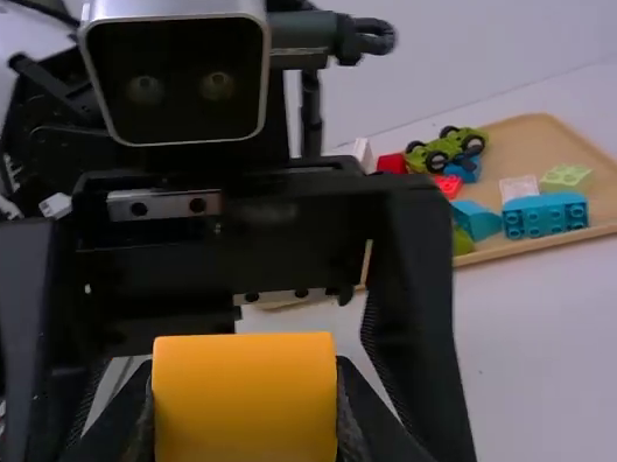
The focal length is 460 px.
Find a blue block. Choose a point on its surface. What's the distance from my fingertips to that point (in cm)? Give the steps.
Where the fingertips would meet: at (248, 384), depth ≈ 9.5 cm
Blue block: at (546, 216), depth ≈ 38.8 cm
Forward = object depth − fingertip depth = 38.8 − 9.5 = 29.3 cm
Right of the fingertips ≈ 25.7 cm
Down from the fingertips ≈ -3.5 cm
Total distance = √(forward² + right² + down²) = √(29.3² + 25.7² + (-3.5)²) = 39.1 cm
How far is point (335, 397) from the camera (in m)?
0.08
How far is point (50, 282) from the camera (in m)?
0.12
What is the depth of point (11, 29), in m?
0.24
